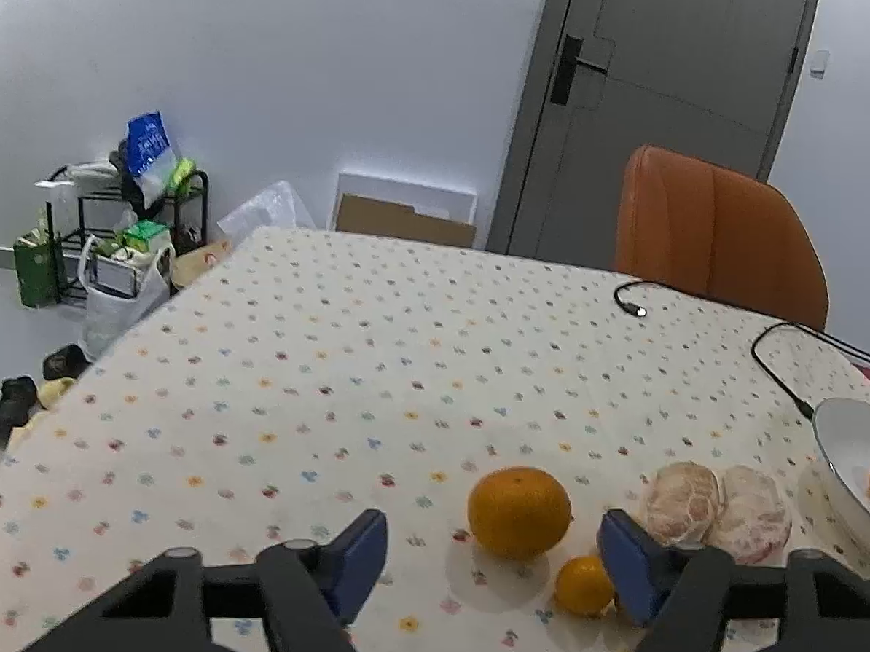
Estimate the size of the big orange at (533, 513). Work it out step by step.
Actual span: about 4.4 cm
Endpoints: (467, 513), (570, 513)
Apparent span = 570 - 467 = 103 px
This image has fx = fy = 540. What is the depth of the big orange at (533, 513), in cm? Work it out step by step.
Distance = focal length * actual span / apparent span = 540 * 4.4 / 103 = 23.1 cm
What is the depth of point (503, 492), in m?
0.220
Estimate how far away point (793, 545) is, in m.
0.272
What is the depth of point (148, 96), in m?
1.395
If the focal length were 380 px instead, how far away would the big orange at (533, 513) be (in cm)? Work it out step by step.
Distance = focal length * actual span / apparent span = 380 * 4.4 / 103 = 16.2 cm
